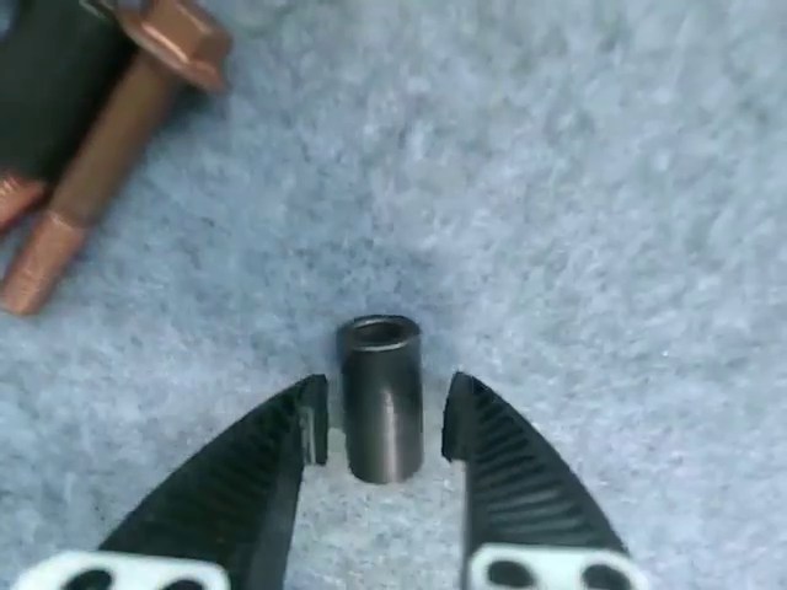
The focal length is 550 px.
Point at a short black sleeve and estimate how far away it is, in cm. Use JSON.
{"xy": [383, 364], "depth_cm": 11.1}
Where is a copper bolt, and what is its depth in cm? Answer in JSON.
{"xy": [123, 117], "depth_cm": 10.0}
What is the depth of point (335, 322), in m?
0.127
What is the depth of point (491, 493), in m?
0.090
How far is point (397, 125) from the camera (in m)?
0.113
